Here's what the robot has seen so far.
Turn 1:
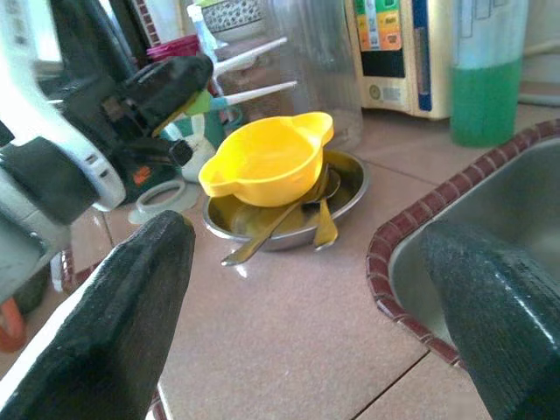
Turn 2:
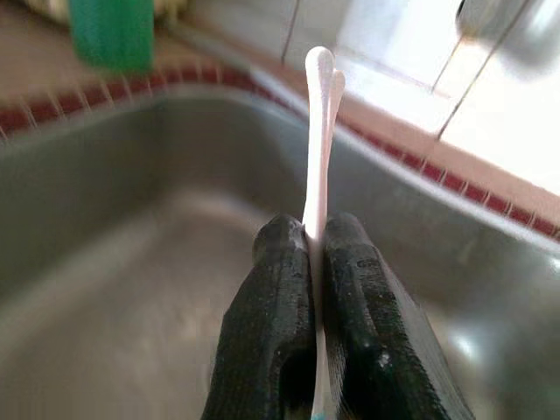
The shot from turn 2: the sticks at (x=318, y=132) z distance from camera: 8.8 cm
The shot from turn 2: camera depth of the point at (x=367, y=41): 34.4 cm
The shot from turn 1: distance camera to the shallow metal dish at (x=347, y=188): 33.3 cm
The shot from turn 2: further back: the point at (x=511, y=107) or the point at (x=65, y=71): the point at (x=511, y=107)
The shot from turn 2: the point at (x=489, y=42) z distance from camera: 30.2 cm
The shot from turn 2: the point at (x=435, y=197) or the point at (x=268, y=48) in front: the point at (x=435, y=197)
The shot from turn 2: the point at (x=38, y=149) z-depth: 22.5 cm
